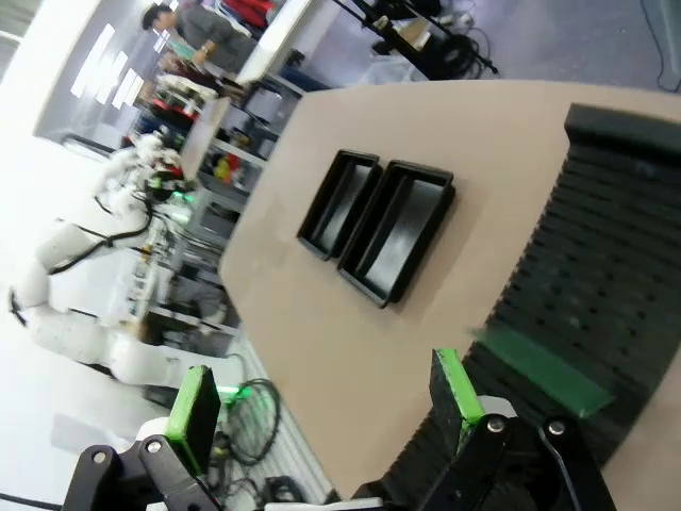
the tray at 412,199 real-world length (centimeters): 19
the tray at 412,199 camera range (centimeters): 54
